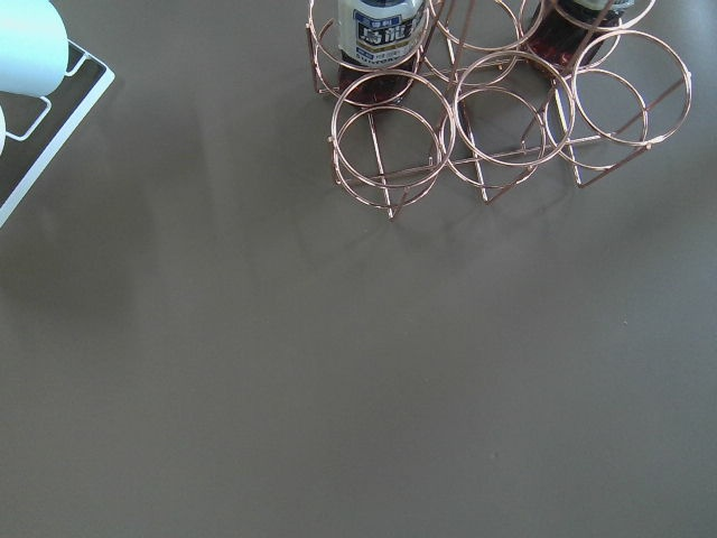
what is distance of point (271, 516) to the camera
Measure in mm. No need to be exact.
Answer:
444
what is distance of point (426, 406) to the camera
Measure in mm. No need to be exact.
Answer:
457
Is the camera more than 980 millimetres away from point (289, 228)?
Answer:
no
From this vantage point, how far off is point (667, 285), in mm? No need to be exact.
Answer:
474
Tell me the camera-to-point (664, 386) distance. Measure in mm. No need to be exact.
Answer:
465
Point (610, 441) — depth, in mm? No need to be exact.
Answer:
458
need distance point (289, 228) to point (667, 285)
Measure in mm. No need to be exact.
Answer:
348
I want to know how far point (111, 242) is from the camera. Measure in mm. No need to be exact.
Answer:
465
